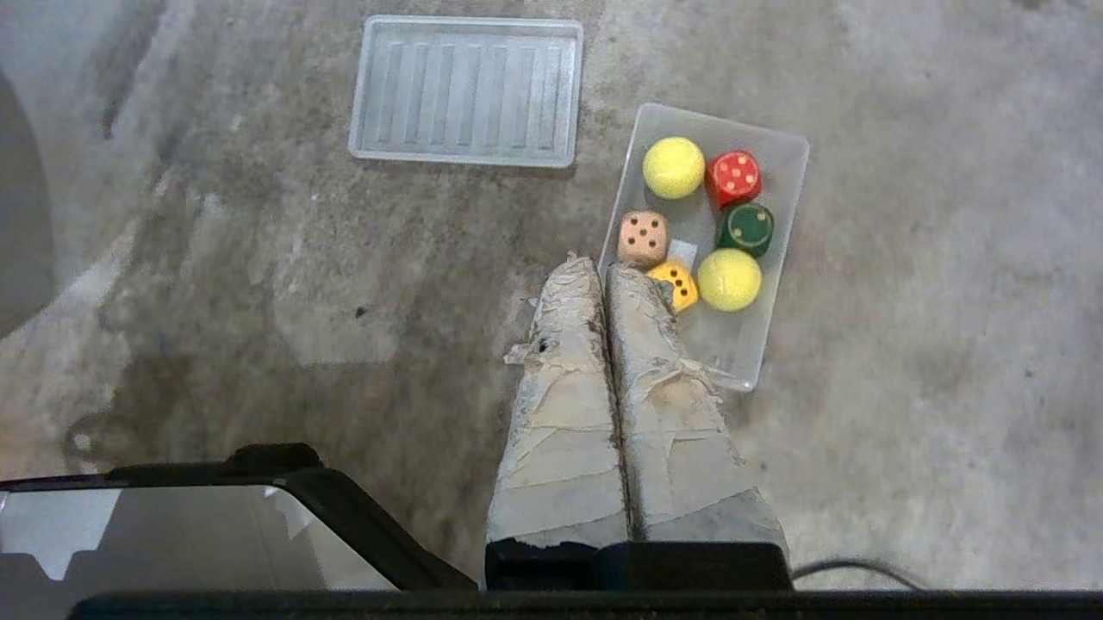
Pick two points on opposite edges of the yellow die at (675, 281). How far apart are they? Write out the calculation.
Physical size ≈ 5.3 cm
Endpoints: (661, 263), (692, 304)
Apparent size = √((692 - 661)² + (304 - 263)²) = 51 px
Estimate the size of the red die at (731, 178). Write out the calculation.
Physical size ≈ 5.6 cm
Endpoints: (706, 185), (758, 171)
Apparent size = √((758 - 706)² + (185 - 171)²) = 54 px
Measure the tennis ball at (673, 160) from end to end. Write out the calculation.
Physical size ≈ 6.5 cm
Endpoints: (673, 137), (673, 199)
Apparent size = 199 - 137 = 62 px
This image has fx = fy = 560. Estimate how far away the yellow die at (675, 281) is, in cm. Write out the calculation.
Distance from the camera = focal length × physical size / apparent size = 560 × 5.3 / 51 = 58.2 cm
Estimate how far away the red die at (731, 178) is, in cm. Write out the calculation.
Distance from the camera = focal length × physical size / apparent size = 560 × 5.6 / 54 = 58.1 cm
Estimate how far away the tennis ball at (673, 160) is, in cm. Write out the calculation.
Distance from the camera = focal length × physical size / apparent size = 560 × 6.5 / 62 = 58.7 cm
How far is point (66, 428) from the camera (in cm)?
67.2
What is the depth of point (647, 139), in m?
0.619
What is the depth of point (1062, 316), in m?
0.602
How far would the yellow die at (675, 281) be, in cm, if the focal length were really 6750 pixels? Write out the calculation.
Distance from the camera = focal length × physical size / apparent size = 6750 × 5.3 / 51 = 701.5 cm
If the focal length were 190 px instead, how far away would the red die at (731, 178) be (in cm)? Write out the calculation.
Distance from the camera = focal length × physical size / apparent size = 190 × 5.6 / 54 = 19.7 cm
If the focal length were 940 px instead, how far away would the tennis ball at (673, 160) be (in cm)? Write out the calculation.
Distance from the camera = focal length × physical size / apparent size = 940 × 6.5 / 62 = 98.5 cm
